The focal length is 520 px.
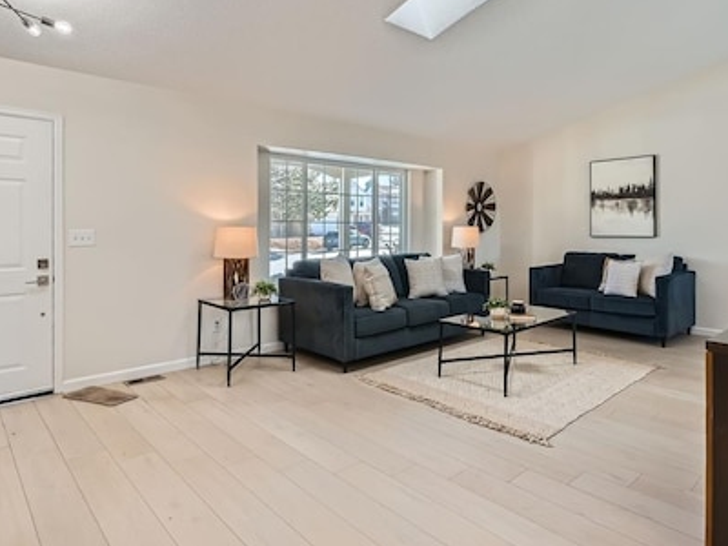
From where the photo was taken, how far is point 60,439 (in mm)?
2898

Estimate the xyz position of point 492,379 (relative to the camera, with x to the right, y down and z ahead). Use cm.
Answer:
(94, 77, 391)

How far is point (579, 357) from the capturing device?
14.9ft

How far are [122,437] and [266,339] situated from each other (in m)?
1.87

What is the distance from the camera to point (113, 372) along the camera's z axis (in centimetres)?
386

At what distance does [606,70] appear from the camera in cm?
478

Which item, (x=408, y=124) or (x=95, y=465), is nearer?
(x=95, y=465)

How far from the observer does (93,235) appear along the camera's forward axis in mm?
3682

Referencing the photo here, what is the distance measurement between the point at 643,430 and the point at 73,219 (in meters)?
3.85

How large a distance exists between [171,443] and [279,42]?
8.52 ft

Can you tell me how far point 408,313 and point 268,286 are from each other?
1.23 metres

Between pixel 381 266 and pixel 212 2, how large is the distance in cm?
263

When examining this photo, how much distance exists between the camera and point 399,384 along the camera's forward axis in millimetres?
3830

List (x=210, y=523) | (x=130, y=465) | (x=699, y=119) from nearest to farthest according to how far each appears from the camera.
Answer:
(x=210, y=523) < (x=130, y=465) < (x=699, y=119)

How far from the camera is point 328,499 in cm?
230

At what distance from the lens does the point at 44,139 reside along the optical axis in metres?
3.44

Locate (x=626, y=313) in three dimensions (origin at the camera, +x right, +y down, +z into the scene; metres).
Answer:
(2.52, 0.38, 5.09)

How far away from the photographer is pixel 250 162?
4.45m

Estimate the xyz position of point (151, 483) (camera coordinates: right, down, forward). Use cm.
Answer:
(-96, 94, 243)

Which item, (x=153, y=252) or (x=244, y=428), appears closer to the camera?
(x=244, y=428)

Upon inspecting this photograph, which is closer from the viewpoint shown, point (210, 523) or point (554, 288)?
point (210, 523)

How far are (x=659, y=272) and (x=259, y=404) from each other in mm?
4067

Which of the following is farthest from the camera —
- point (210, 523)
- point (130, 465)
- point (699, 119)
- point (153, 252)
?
point (699, 119)
